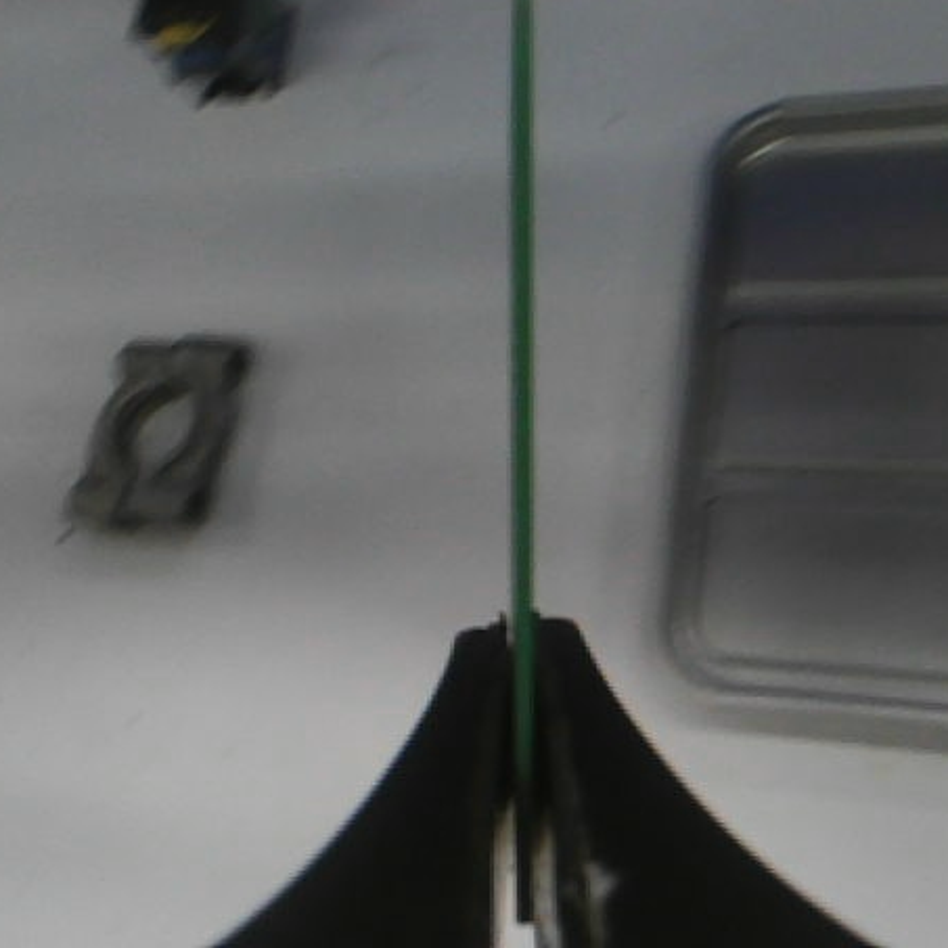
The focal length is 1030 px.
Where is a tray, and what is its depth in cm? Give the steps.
Position in the image: (946, 407)
Endpoints: (918, 88), (918, 746)
Size in the image = 746 - 88 = 658 px
Physical size ≈ 15.9 cm
Distance = focal length · physical size / size in the image = 1030 · 15.9 / 658 = 24.9 cm
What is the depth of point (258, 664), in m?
0.28
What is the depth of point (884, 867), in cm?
21.7
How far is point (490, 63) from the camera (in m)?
0.32
